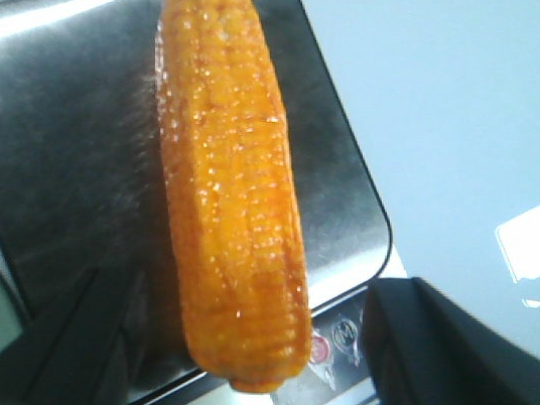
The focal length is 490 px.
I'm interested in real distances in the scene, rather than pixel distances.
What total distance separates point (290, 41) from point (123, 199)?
9.4 centimetres

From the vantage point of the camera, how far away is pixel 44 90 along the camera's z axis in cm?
16.8

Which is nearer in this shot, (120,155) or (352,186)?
(120,155)

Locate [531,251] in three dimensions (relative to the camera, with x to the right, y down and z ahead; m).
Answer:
(0.148, 0.028, 0.285)

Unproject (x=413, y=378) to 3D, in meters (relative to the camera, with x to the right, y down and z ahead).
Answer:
(0.024, 0.029, 0.083)

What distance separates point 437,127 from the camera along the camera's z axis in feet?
0.899

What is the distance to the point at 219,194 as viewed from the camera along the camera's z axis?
14.4 centimetres

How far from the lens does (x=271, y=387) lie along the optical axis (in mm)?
147

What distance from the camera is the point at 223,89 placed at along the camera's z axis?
14.9 cm

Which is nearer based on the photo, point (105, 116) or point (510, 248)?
point (105, 116)

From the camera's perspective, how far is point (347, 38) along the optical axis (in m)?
0.260

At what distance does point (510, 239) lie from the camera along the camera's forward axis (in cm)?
28.1

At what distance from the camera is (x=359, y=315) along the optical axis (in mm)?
214

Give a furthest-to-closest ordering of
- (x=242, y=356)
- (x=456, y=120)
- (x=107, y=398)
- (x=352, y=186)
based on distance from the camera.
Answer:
1. (x=456, y=120)
2. (x=352, y=186)
3. (x=242, y=356)
4. (x=107, y=398)

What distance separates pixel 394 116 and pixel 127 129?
0.149 meters

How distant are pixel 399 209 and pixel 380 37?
9.4cm

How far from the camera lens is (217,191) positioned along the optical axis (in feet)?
0.474

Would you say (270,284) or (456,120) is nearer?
(270,284)

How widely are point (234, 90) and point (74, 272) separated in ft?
0.264

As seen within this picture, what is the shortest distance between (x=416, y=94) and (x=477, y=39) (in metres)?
0.059

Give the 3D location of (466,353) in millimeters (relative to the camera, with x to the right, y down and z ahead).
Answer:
(32, 25, 83)

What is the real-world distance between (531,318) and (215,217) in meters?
0.218

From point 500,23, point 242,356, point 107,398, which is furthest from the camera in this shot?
point 500,23
